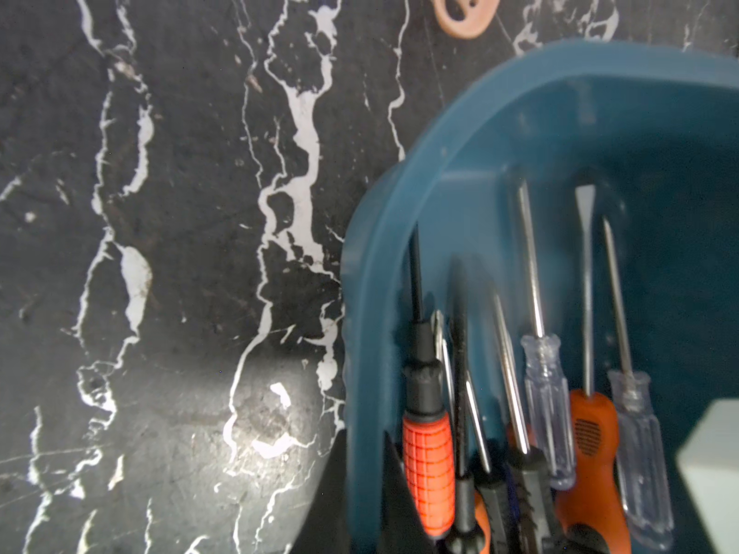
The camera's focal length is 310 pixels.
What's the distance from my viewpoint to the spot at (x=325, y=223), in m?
The spot at (x=325, y=223) sits about 0.120 meters away.
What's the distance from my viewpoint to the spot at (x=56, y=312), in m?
The spot at (x=56, y=312) sits about 0.100 meters away.
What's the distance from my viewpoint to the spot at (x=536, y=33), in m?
The spot at (x=536, y=33) sits about 0.136 meters away.
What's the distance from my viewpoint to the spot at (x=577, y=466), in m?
The spot at (x=577, y=466) sits about 0.134 meters away.
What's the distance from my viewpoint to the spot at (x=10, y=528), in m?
The spot at (x=10, y=528) sits about 0.104 meters away.
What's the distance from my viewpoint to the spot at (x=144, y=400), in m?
The spot at (x=144, y=400) sits about 0.111 meters away.
